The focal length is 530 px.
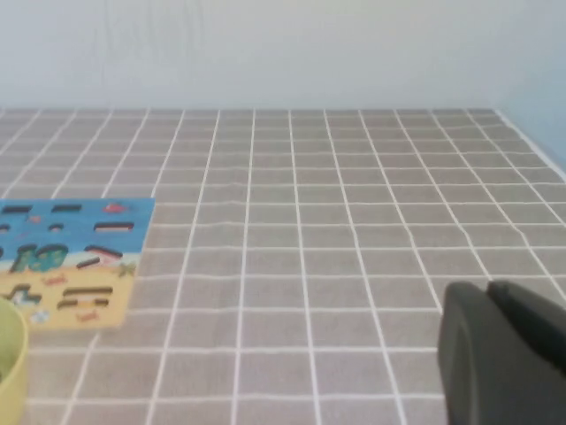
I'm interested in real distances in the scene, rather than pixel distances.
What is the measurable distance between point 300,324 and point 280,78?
44.5 centimetres

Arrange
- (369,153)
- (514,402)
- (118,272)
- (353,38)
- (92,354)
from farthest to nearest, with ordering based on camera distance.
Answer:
(353,38), (369,153), (118,272), (92,354), (514,402)

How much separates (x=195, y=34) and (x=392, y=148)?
0.966ft

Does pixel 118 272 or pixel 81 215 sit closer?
pixel 118 272

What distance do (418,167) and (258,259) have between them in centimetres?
24.5

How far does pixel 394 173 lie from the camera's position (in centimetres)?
57.7

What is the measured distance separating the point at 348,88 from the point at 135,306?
1.543ft

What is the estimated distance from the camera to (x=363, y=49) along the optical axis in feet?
2.328

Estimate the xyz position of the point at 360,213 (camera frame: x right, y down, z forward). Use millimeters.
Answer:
(80, -5, 502)

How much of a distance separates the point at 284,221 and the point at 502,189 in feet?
0.761

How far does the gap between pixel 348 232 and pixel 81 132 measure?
0.386m

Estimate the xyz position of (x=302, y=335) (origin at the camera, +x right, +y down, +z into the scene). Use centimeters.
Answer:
(1.8, 7.9, 36.4)

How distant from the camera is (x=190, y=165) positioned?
0.593 meters

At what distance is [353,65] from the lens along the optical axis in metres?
0.720

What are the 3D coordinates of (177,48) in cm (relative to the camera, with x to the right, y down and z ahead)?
(-12.9, -22.4, 70.5)

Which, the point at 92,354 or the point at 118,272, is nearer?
the point at 92,354

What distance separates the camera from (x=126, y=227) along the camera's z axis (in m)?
0.475

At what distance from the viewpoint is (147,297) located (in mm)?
398

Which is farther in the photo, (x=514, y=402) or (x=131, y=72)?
(x=131, y=72)

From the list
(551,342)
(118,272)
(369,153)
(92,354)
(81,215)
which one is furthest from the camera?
(369,153)

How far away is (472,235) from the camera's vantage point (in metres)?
0.473

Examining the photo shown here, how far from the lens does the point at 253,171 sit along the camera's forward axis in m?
0.580

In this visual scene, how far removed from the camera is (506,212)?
1.661ft
